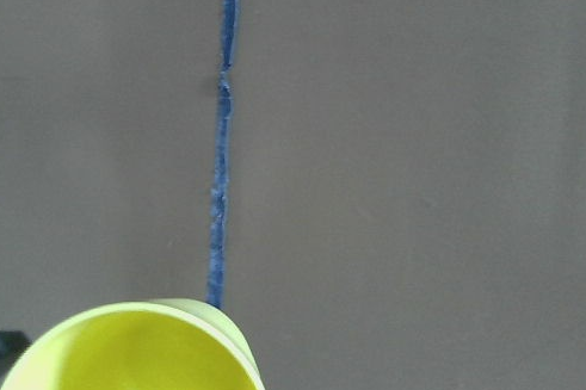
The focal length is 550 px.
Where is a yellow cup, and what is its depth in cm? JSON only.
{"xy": [165, 363], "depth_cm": 20.0}
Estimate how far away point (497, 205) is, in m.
0.26
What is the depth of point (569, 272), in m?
0.25
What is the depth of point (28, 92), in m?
0.34
